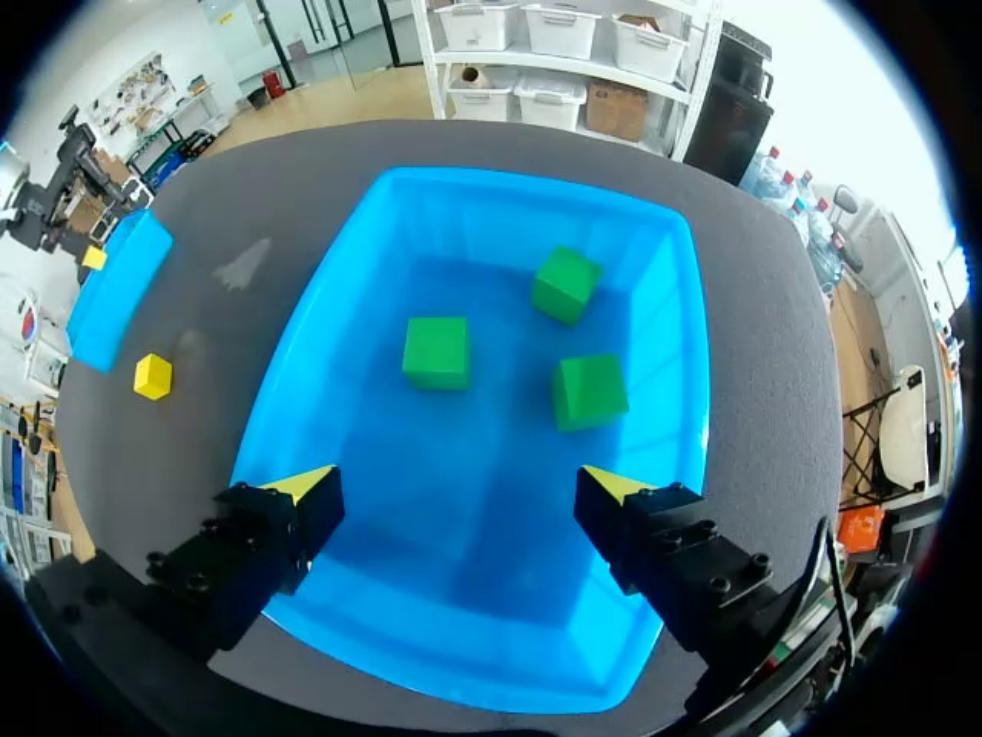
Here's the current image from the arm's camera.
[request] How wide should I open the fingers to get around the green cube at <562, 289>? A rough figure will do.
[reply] 3 cm
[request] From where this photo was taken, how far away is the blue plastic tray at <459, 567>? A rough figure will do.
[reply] 14 cm
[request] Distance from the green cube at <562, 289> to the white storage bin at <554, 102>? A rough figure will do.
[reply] 132 cm
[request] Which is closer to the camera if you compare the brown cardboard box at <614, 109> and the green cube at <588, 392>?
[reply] the green cube
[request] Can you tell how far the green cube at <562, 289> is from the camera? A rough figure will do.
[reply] 16 cm
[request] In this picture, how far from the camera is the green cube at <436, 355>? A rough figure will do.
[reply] 15 cm
